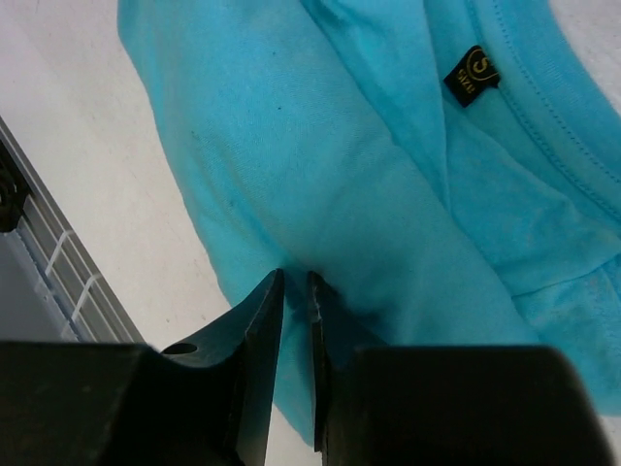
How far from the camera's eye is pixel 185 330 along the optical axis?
258mm

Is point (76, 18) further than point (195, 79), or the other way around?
point (76, 18)

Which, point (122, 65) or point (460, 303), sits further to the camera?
point (122, 65)

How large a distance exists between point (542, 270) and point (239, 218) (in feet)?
0.38

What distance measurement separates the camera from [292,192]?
0.451ft

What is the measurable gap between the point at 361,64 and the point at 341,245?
7.0cm

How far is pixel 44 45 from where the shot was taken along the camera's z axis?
11.17 inches

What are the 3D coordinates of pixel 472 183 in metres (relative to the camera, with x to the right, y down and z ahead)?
(0.061, -0.021, 0.144)

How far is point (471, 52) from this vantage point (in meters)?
0.14

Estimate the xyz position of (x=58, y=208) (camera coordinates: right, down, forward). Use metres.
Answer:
(-0.215, -0.026, 0.320)

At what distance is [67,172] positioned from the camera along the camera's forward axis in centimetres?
29.9

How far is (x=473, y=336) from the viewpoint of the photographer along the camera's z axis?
0.435ft

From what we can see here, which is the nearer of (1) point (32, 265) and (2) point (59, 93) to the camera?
(2) point (59, 93)

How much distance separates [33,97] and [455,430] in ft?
1.26

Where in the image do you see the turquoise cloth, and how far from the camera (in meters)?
(294, 278), 0.150 meters

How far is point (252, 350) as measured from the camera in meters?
0.08

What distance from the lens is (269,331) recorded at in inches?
4.12

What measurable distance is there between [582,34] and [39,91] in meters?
0.35
